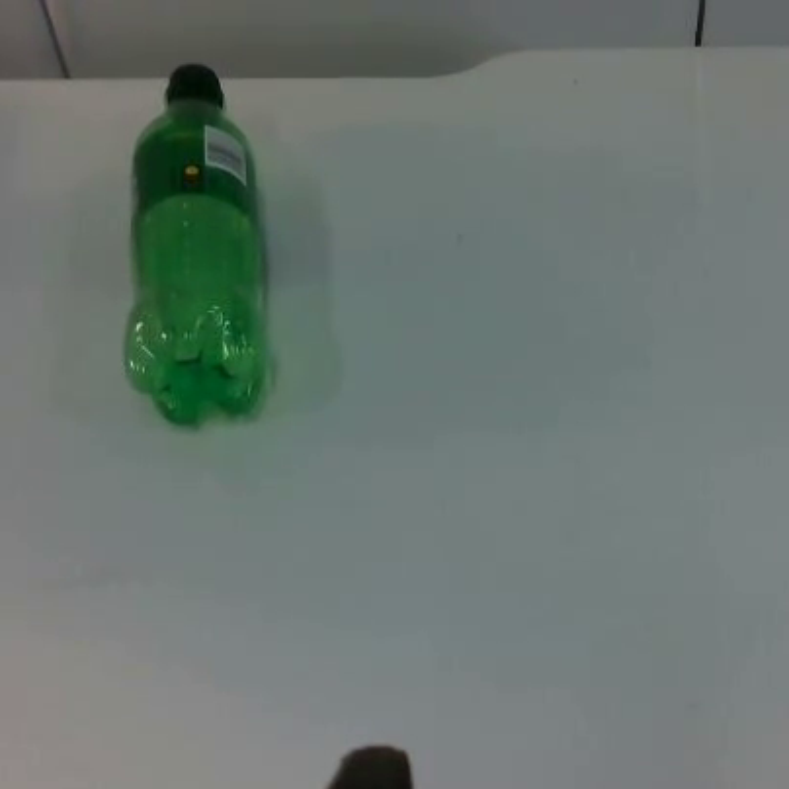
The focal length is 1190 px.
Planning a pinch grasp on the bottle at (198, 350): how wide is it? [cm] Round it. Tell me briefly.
About 6 cm, judging by the image.

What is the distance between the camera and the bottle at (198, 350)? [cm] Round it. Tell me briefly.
Maybe 51 cm.

